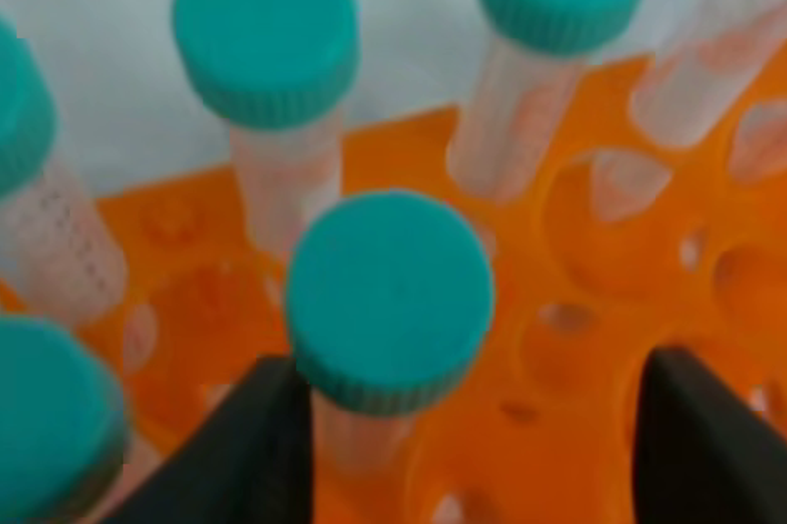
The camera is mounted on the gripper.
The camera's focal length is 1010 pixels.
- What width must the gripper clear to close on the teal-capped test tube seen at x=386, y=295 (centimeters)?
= 1.8
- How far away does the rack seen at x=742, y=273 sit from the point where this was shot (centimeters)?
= 18.3
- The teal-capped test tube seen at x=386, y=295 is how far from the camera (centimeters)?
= 8.9
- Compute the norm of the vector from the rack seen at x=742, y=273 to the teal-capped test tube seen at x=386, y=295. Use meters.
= 0.111
